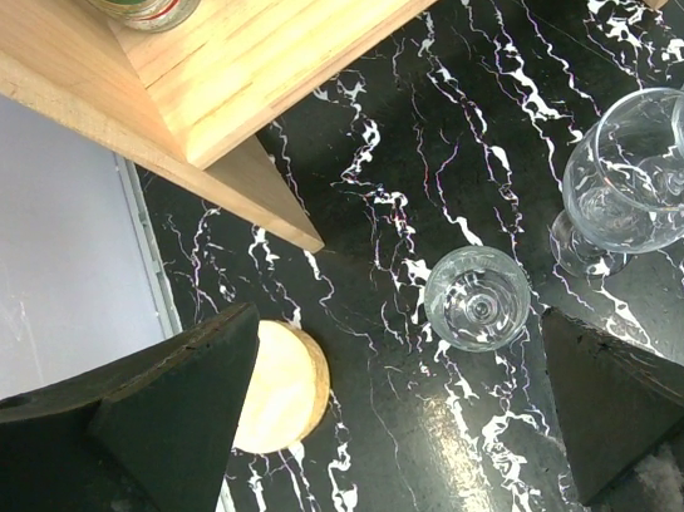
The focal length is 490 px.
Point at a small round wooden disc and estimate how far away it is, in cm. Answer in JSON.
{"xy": [289, 388], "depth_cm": 40.1}
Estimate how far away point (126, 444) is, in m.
0.079
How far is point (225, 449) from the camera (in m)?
0.122
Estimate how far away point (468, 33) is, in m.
0.475
